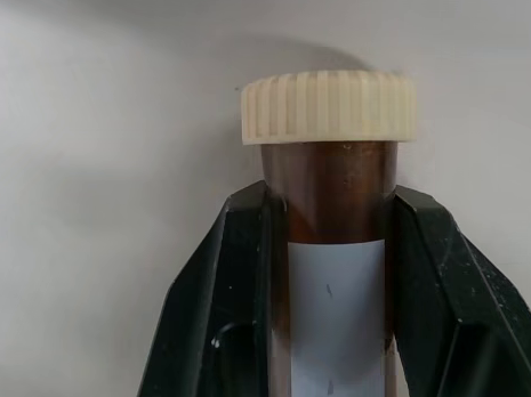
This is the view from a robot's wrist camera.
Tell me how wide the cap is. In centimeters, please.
The physical width of the cap comes out to 1.2 centimetres.

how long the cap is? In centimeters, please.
The longest side of the cap is approximately 3.2 centimetres.

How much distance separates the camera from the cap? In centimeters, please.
The distance between the lens and the cap is 7.4 centimetres.

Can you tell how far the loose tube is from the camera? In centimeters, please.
Seen from the camera, the loose tube lies at a depth of 7.8 centimetres.

